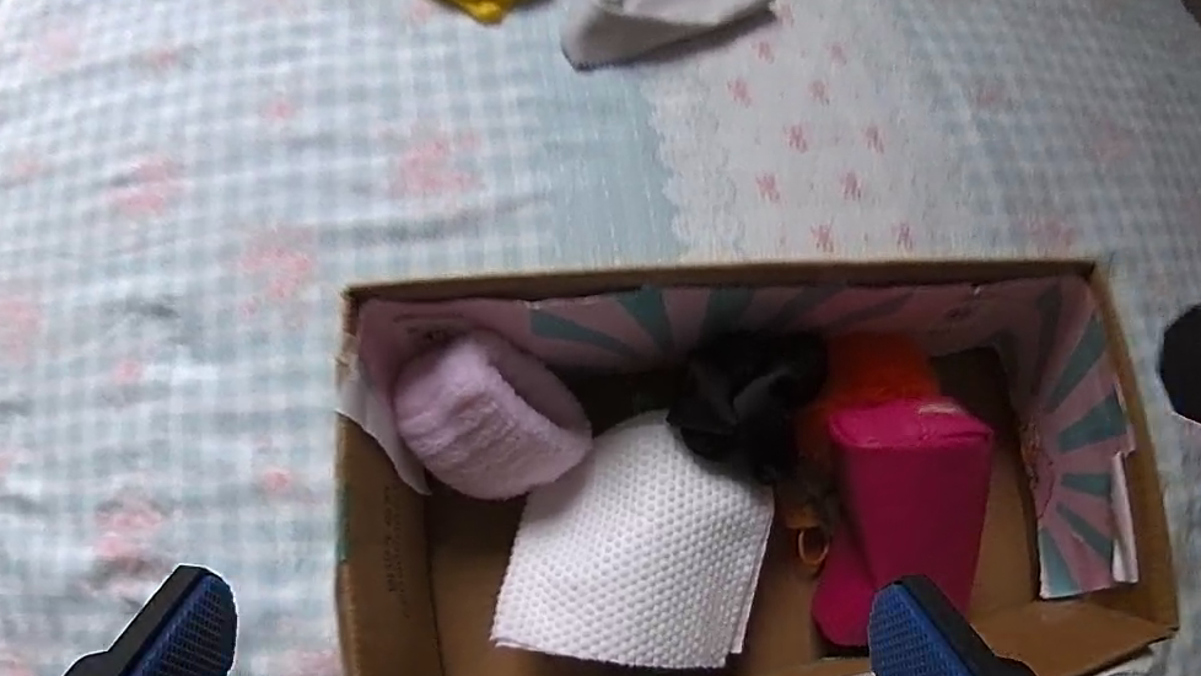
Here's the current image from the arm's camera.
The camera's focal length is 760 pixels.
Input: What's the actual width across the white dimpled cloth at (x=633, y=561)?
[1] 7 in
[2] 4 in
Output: 2
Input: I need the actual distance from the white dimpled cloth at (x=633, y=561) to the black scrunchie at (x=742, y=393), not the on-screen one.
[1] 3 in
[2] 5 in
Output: 1
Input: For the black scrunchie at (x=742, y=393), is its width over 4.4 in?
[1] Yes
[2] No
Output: 2
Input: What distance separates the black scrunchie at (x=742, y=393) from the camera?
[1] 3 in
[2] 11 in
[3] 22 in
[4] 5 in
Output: 2
